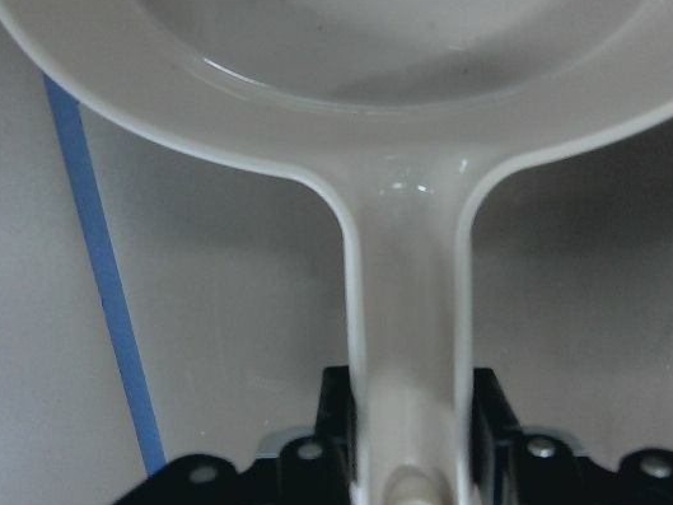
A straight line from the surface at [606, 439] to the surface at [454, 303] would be 5 inches long.
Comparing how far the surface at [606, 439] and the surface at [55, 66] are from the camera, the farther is the surface at [606, 439].
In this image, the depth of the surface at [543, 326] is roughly 9 inches.
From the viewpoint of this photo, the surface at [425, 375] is 6 inches away.
